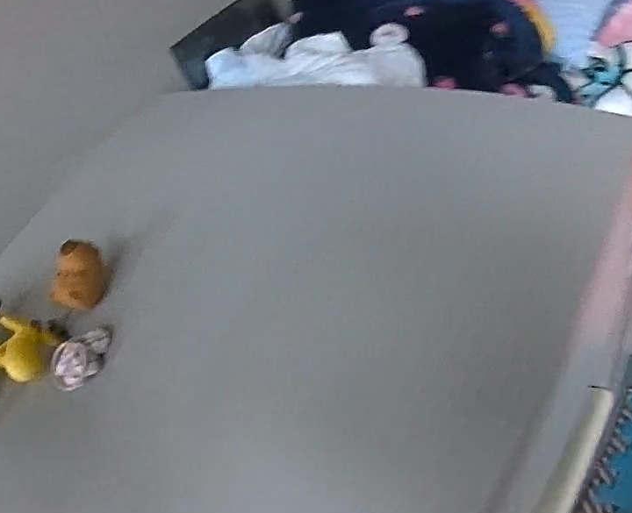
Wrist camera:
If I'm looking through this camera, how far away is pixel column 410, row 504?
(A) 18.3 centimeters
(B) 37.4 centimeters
(A) 18.3 centimeters
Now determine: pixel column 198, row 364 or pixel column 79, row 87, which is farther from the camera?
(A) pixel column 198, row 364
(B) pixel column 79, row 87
(B) pixel column 79, row 87
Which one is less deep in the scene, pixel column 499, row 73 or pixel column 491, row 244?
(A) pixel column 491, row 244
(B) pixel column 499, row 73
(A) pixel column 491, row 244
